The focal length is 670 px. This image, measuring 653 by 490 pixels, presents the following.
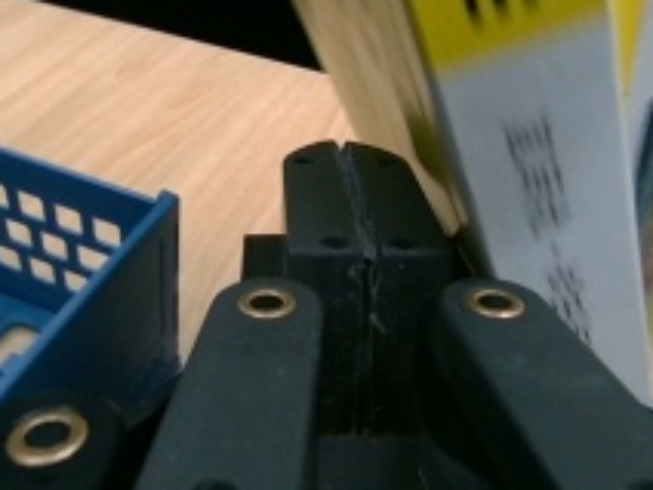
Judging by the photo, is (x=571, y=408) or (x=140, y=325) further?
(x=140, y=325)

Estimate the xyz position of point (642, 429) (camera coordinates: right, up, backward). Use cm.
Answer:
(2.7, -1.6, -6.0)

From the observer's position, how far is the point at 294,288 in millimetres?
80

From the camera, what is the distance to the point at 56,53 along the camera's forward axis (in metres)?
0.482

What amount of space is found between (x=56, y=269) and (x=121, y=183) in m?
0.113

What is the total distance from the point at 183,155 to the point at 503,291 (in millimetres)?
351

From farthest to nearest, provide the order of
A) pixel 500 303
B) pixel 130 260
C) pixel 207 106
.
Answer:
pixel 207 106, pixel 130 260, pixel 500 303

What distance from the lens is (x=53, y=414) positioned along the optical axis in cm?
6.4

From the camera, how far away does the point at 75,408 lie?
0.212 ft

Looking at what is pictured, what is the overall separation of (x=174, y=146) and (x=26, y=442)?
370 mm

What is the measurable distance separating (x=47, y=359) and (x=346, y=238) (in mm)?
123

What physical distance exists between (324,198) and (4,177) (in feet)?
0.642

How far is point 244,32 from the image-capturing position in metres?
1.213

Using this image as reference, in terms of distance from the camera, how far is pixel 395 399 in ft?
0.321

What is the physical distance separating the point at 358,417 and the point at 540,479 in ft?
0.143

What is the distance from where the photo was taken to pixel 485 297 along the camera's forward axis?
0.081 meters

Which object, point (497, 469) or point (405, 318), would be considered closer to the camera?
point (497, 469)

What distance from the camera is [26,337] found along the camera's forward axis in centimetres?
29.1

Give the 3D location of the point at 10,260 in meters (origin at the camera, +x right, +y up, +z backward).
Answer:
(-0.154, -0.007, -0.319)

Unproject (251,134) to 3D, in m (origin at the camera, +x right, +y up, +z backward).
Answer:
(-0.051, 0.074, -0.440)

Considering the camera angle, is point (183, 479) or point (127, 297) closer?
point (183, 479)

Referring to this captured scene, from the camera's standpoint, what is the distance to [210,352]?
0.068 m

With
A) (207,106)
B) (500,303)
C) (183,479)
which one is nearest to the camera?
(183,479)
